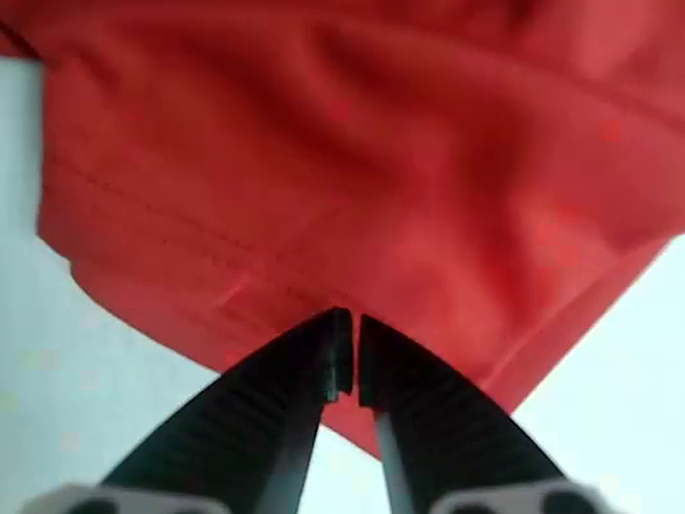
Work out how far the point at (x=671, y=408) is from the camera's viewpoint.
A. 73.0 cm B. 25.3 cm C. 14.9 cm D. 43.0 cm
C
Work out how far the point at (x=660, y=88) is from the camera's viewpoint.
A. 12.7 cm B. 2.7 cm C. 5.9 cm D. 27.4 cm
A
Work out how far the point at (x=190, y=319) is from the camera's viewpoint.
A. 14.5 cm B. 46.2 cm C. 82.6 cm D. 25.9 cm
A
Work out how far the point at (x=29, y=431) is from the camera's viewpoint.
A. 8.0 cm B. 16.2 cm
B
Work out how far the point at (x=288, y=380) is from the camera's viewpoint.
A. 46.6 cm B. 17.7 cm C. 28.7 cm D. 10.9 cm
D
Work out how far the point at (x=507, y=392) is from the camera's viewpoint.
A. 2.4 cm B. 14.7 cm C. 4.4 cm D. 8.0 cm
B
